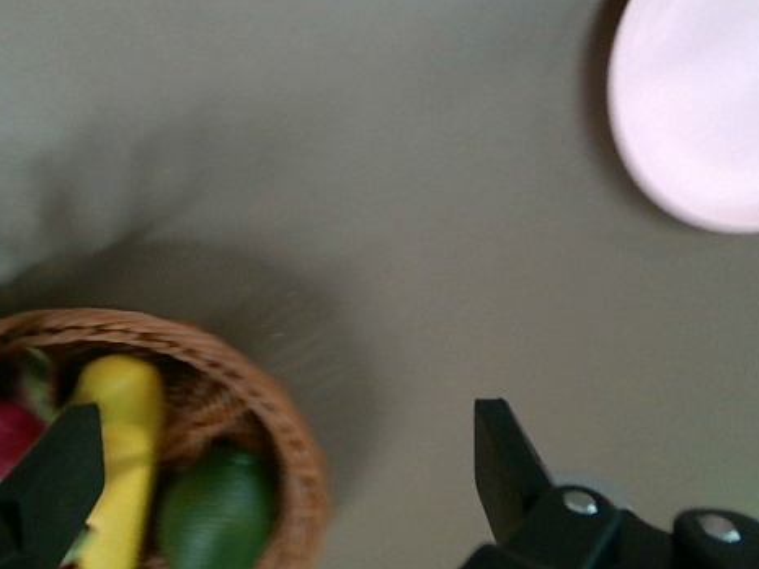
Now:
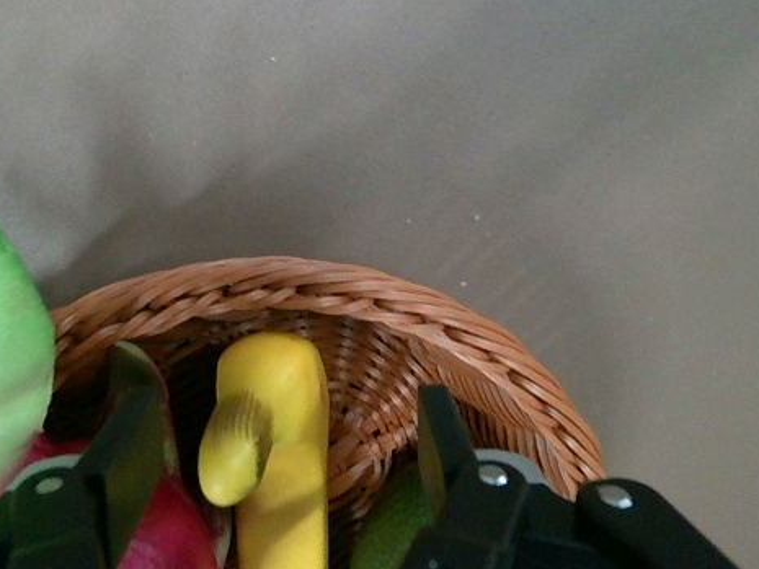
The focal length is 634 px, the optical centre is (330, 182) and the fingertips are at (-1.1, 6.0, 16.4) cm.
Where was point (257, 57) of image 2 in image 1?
[159, 168]
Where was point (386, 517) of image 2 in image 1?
[189, 477]
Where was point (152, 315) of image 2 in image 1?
[53, 334]
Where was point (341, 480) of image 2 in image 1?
[172, 449]
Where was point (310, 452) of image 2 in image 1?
[140, 430]
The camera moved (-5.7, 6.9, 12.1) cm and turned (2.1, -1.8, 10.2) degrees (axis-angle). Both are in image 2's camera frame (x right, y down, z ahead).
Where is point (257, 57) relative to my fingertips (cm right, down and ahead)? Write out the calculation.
Same point in image 1: (159, 168)
Lens distortion: small
With the camera's turn undone = (159, 168) rotated by (-2.1, 1.8, -10.2) degrees = (182, 220)
Parallax in y = 220 − 57 = 163 px
Pixels from centre = 220 − 182 = 38 px
Depth = (focal length × move down − pixels from centre × move ahead) ÷ parallax = (634 × 6.9 − 38 × 12.1) ÷ 163 = (4374.6 − 459.8) ÷ 163 = 3914.8 ÷ 163 = 24.0 cm
Right of the camera = (x − centre x) × depth ÷ focal length = (257 − 330) × 24.0 ÷ 634 = -2.8 cm
Down from the camera = (y − centre y) × depth ÷ focal length = (57 − 182) × 24.0 ÷ 634 = -4.7 cm
Offset = (right, down, depth) − fingertips = (-2.8, -4.7, 24.0) − (-1.1, 6.0, 16.4) = (-1.7, -10.7, 7.6) cm
Would the fingertips close on that exact spot? no
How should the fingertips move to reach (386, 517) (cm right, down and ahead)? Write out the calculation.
Same point in image 1: (189, 477)
Lens distortion: small
With the camera's turn undone = (189, 477) rotated by (-2.1, 1.8, -10.2) degrees = (264, 523)
Parallax in x = 264 − 386 = -122 px
Pixels from centre = 264 − 330 = -66 px
Depth = (focal length × move right − pixels from centre × move ahead) ÷ parallax = (634 × (-5.7) − (-66) × 12.1) ÷ (-122) = (-3613.8 − (-798.6)) ÷ (-122) = -2815.2 ÷ (-122) = 23.1 cm
Right of the camera ≈ 2.0 cm
Down from the camera ≈ 12.4 cm
Offset = (right, down, depth) − fingertips = (2.0, 12.4, 23.1) − (-1.1, 6.0, 16.4) = (3.1, 6.4, 6.7) cm
Would the fingertips close on that exact spot? no
